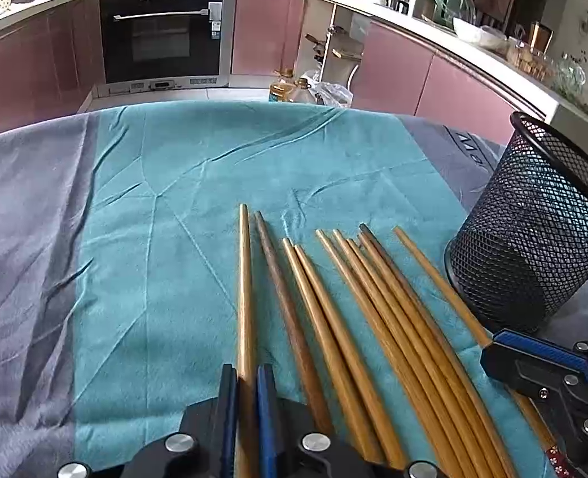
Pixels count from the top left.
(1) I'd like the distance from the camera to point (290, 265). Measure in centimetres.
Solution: 17.2 centimetres.
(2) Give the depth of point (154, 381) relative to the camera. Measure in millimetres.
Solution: 117 millimetres.
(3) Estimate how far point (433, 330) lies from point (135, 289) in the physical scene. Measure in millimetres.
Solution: 145 millimetres.
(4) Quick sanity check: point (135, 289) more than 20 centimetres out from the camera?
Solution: Nope.
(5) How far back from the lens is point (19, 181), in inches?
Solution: 7.1 inches.
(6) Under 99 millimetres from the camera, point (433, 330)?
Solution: Nope.
